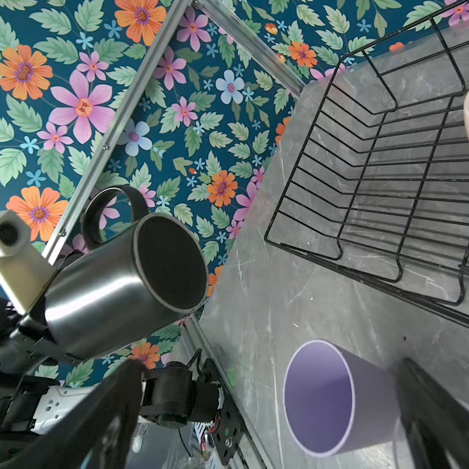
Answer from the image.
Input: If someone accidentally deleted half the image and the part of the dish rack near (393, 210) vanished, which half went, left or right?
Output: Right.
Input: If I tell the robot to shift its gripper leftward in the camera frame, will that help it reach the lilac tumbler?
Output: No.
